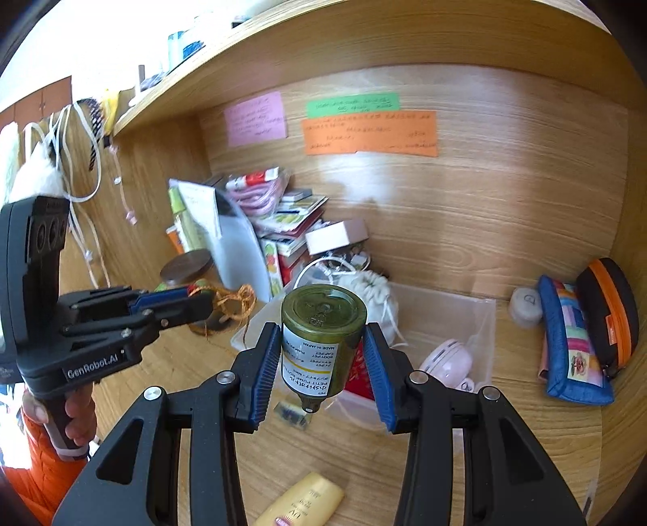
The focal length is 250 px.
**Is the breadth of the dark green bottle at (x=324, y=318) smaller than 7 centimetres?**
Yes.

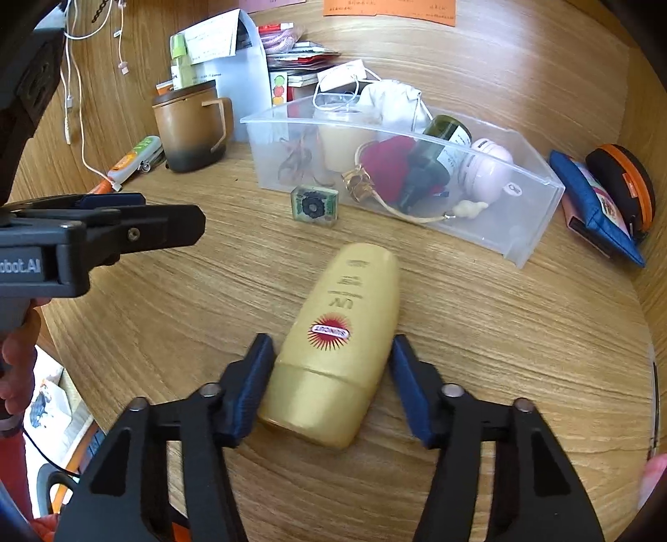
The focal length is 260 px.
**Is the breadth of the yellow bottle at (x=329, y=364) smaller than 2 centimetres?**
No.

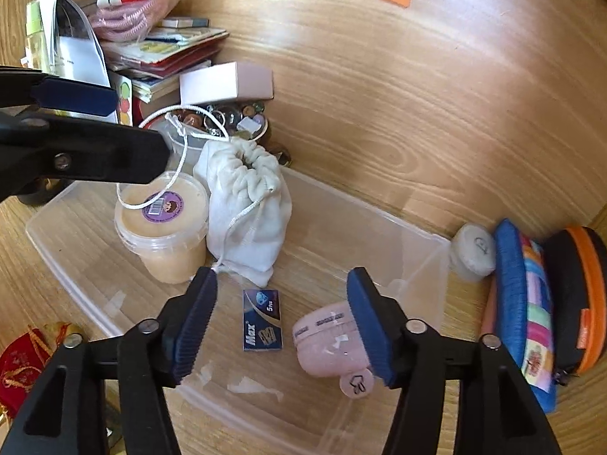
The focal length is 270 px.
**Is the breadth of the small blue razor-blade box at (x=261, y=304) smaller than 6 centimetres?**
Yes.

